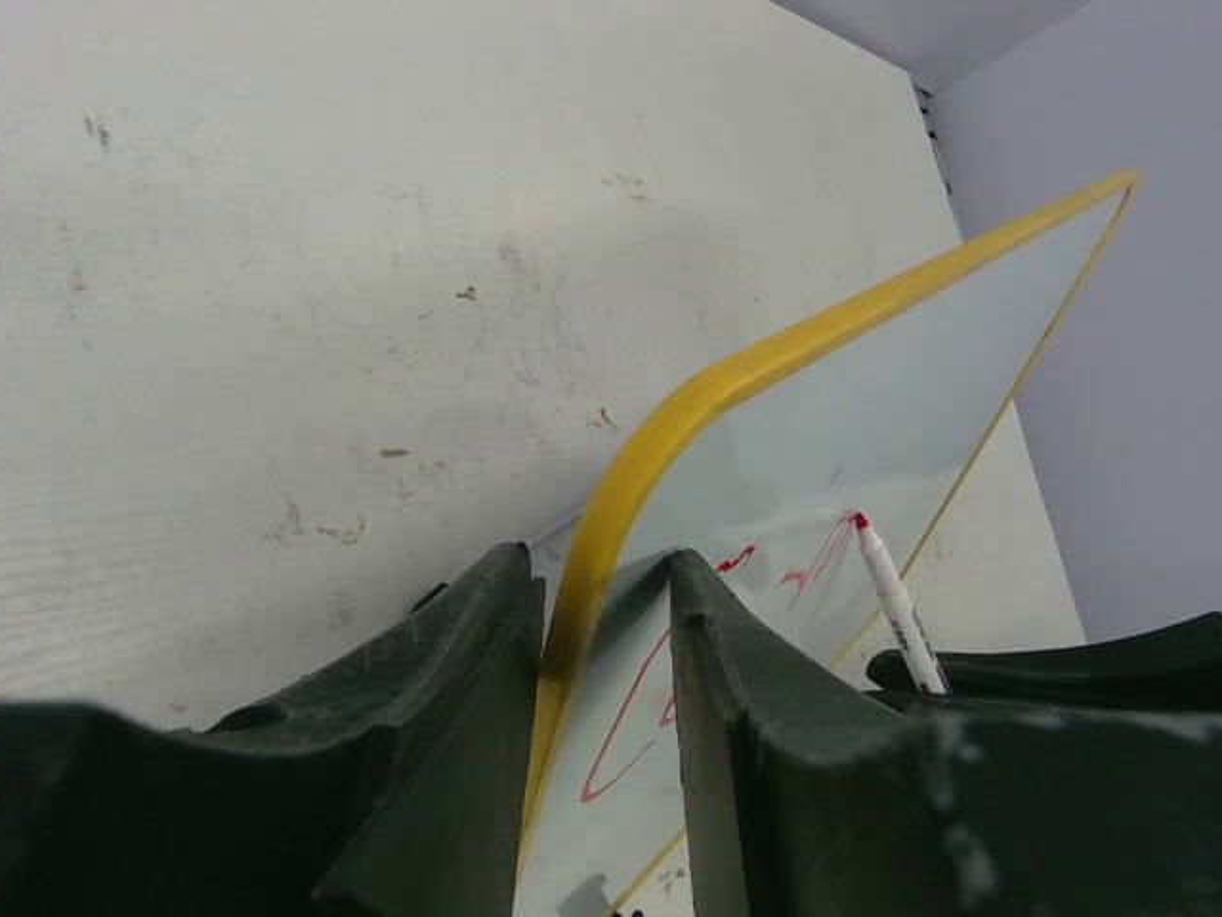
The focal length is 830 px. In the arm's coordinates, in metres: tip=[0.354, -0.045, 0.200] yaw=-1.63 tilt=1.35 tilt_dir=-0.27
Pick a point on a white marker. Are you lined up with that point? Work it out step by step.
White marker: pixel (898, 610)
Going straight down, the gripper lands at: (229, 669)
Gap right in the image: about 0.153 m
Gap up in the image: about 0.019 m
Image right, in the arm's axes = (cos(yaw), sin(yaw)) = (cos(-1.63), sin(-1.63)) = (-0.059, -0.998)
Image up, in the arm's axes = (-sin(yaw), cos(yaw)) = (0.998, -0.059)
Move = gap right * image right + gap up * image up = 0.153 * (-0.059, -0.998) + 0.019 * (0.998, -0.059) = (0.010, -0.154) m
Goal = tip + move = (0.354, -0.045) + (0.010, -0.154) = (0.364, -0.199) m
Length of the move = sqrt(0.010^2 + (-0.154)^2) = 0.154 m
Lined up (within 0.02 m)? 0.154 >= 0.02, so no
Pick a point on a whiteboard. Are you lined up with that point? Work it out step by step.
Whiteboard: pixel (831, 425)
Going straight down, the gripper lands at: (229, 669)
Gap right in the image: about 0.047 m
Gap up in the image: about 0.036 m
Image right, in the arm's axes = (cos(yaw), sin(yaw)) = (cos(-1.63), sin(-1.63)) = (-0.059, -0.998)
Image up, in the arm's axes = (-sin(yaw), cos(yaw)) = (0.998, -0.059)
Move = gap right * image right + gap up * image up = 0.047 * (-0.059, -0.998) + 0.036 * (0.998, -0.059) = (0.033, -0.049) m
Goal = tip + move = (0.354, -0.045) + (0.033, -0.049) = (0.387, -0.094) m
Length of the move = sqrt(0.033^2 + (-0.049)^2) = 0.059 m
Lined up (within 0.02 m)? 0.059 >= 0.02, so no
